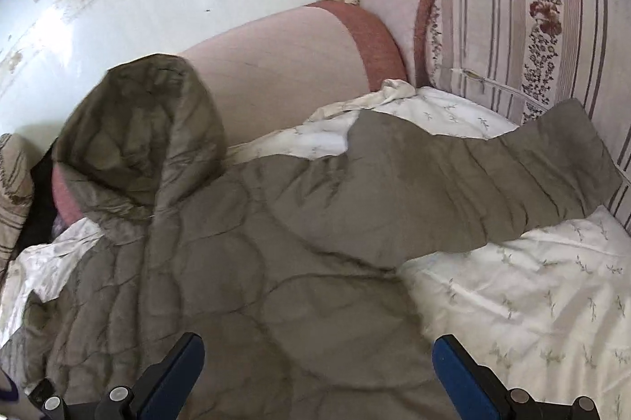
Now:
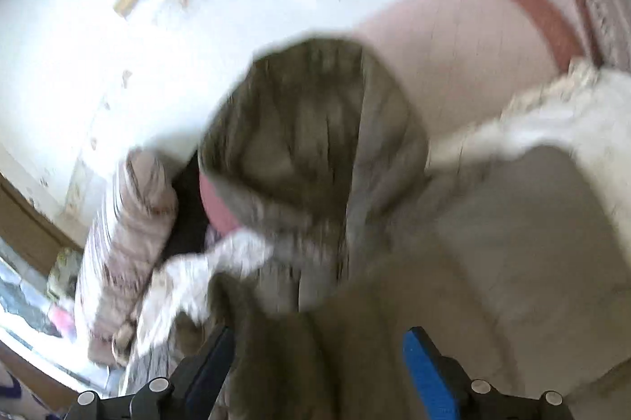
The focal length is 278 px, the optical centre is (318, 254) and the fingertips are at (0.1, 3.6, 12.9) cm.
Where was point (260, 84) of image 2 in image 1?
[107, 93]
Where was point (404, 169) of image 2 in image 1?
[202, 165]
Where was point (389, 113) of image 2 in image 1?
[195, 122]
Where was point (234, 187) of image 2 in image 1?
[76, 177]
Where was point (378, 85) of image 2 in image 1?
[191, 99]
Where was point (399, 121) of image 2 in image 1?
[201, 129]
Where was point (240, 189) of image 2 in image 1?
[80, 180]
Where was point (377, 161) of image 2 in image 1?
[182, 159]
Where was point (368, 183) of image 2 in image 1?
[173, 176]
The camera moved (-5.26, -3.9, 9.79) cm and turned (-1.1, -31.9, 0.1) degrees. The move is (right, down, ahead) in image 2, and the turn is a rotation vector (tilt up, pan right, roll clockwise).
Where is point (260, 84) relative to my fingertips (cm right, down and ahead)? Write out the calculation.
Match in image 1: (107, 93)
Lens distortion: too large to triangulate
Estimated depth ~ 25.5 cm
Right of the camera ~ -6.3 cm
Down from the camera ~ -18.5 cm
From the fingertips = (right, down, depth) - fingertips = (-6.3, -18.5, 25.5) - (0.1, 3.6, 12.9) = (-6.4, -22.1, 12.6) cm
Is that point where the fingertips would close? no
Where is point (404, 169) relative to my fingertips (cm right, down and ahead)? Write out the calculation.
Match in image 1: (202, 165)
Lens distortion: too large to triangulate
Estimated depth ~ 30.0 cm
Right of the camera ~ 10.0 cm
Down from the camera ~ -9.8 cm
From the fingertips = (right, down, depth) - fingertips = (10.0, -9.8, 30.0) - (0.1, 3.6, 12.9) = (9.9, -13.4, 17.1) cm
Is that point where the fingertips would close? no
